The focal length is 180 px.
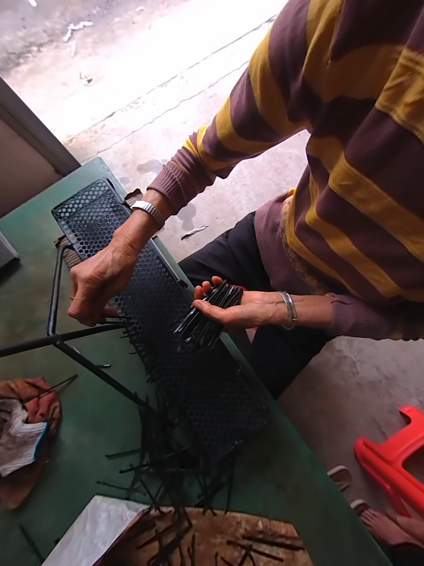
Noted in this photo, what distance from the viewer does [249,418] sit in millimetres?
324

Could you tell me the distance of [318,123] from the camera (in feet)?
0.632

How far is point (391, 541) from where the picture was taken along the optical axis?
708 millimetres

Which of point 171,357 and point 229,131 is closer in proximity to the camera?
point 229,131

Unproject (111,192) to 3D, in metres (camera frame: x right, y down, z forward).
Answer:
(-0.228, -0.205, 0.418)

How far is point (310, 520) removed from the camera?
38.5 cm

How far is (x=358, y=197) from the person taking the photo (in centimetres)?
19.0

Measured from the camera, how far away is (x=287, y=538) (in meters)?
0.363

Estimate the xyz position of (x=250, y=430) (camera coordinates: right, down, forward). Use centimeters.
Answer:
(6.8, 25.7, 32.2)

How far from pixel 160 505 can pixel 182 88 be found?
220.2 centimetres

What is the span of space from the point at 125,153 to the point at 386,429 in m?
2.273

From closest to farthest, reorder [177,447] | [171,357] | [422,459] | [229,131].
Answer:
[229,131] < [171,357] < [177,447] < [422,459]

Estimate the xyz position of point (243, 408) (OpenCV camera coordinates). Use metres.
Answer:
(0.056, 0.226, 0.333)

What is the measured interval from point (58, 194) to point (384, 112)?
2.340 feet

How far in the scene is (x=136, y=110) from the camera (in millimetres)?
1407

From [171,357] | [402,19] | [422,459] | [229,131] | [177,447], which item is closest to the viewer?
[402,19]

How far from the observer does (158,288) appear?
15.18 inches

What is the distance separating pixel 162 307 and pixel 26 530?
0.543m

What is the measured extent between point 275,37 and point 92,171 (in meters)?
0.573

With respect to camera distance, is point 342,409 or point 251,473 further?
point 342,409

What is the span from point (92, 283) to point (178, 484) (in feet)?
1.459

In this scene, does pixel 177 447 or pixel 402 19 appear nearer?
pixel 402 19

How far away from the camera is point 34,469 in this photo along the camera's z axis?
0.403 m
